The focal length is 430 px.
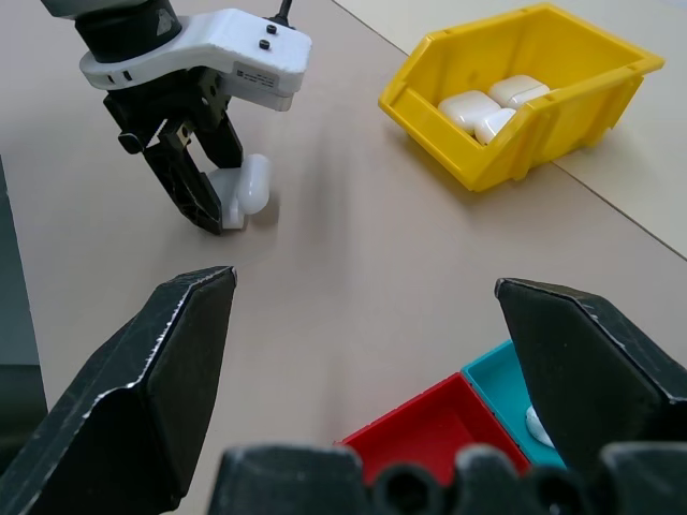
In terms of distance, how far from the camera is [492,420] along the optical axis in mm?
179

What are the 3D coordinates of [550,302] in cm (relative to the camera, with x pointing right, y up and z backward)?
(4.0, -0.9, -7.9)

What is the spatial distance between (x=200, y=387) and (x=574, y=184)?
0.325 metres

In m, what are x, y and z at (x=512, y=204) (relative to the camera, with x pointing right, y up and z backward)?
(0.126, 0.037, -0.305)

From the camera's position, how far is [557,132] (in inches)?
11.85

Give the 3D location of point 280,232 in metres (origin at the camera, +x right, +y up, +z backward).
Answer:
(-0.039, 0.016, -0.288)

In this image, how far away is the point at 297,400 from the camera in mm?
216

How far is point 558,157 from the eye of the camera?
0.335 m

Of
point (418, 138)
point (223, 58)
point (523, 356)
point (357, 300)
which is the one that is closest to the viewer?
point (523, 356)

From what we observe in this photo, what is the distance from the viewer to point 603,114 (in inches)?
12.51

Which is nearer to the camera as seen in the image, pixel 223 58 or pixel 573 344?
pixel 573 344

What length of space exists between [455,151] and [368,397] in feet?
0.579

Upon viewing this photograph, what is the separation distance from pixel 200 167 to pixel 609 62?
13.08 inches

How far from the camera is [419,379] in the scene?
0.224 meters

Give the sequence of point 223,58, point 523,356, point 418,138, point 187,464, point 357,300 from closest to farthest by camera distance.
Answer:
1. point 187,464
2. point 523,356
3. point 223,58
4. point 357,300
5. point 418,138

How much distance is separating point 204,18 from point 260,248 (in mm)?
135

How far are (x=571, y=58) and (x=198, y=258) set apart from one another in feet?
1.122

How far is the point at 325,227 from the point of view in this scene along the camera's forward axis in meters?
0.292

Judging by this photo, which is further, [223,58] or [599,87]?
[599,87]

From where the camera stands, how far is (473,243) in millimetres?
282

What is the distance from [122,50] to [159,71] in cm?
1.9

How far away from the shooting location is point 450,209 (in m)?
0.301

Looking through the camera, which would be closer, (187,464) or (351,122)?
(187,464)
